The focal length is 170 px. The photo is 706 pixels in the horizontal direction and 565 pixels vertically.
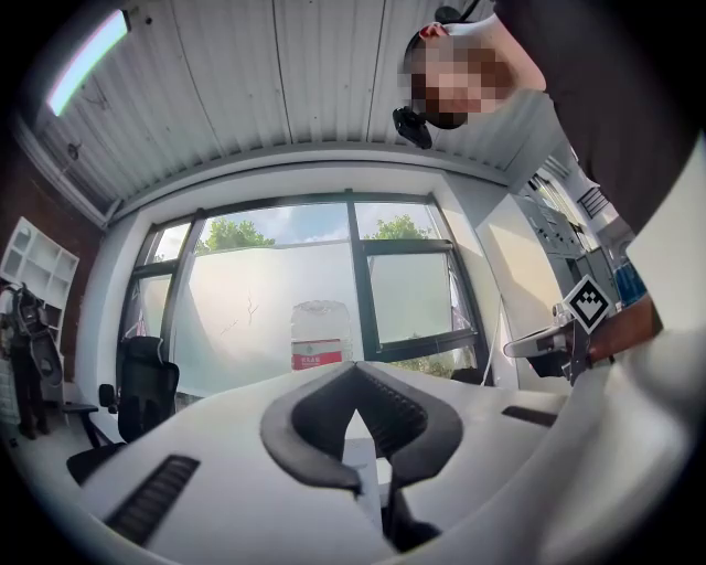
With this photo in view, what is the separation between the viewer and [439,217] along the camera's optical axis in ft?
4.89

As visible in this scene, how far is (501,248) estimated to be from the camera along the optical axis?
2.897ft

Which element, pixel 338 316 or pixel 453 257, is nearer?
pixel 338 316

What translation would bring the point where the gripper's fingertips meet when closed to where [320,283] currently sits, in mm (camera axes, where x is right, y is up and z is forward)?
(-248, 48, 1135)

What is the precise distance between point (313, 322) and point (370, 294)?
656 millimetres

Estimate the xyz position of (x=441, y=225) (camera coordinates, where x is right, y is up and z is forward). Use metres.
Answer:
(0.879, 0.557, 1.469)

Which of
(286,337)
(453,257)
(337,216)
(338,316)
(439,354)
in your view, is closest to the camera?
(338,316)

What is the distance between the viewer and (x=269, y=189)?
1.39m

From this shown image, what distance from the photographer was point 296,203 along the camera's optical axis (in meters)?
1.51

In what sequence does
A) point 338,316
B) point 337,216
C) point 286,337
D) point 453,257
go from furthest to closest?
point 337,216 → point 453,257 → point 286,337 → point 338,316

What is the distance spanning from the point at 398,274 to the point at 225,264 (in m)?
1.50

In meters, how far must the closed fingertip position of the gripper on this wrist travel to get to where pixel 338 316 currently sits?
0.49

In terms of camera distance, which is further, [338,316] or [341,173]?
[341,173]

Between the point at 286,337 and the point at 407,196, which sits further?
the point at 407,196

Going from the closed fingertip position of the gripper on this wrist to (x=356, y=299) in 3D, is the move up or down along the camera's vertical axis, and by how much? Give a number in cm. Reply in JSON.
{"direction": "down", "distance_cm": 6.8}

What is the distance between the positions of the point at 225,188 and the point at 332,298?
1.50 metres

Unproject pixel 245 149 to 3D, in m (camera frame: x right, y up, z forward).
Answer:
(-1.034, 1.292, 1.190)

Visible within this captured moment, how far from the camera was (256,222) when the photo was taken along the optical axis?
56.56 inches

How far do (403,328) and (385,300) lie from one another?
0.801 feet

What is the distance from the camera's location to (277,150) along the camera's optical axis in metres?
1.20

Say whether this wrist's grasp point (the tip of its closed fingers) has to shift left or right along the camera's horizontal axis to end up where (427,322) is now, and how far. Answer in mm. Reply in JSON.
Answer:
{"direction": "right", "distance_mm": 575}

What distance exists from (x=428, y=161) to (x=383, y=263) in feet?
3.77

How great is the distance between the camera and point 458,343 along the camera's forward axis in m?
1.06

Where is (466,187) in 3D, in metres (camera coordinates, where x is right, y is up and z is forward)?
(1.162, 0.974, 1.364)

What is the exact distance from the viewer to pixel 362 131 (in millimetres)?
1223

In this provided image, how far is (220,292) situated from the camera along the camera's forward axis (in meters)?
1.16

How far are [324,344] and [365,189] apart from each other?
60.44 inches
